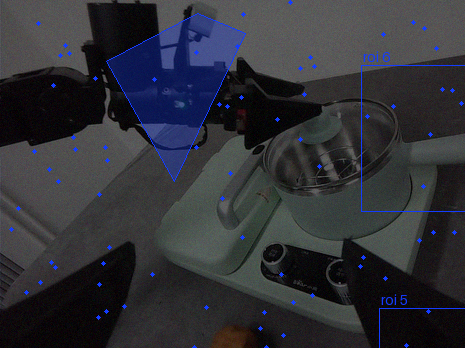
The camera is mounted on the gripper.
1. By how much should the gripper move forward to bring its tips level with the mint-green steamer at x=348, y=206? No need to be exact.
204 mm
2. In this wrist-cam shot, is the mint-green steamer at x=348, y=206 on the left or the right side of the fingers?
right
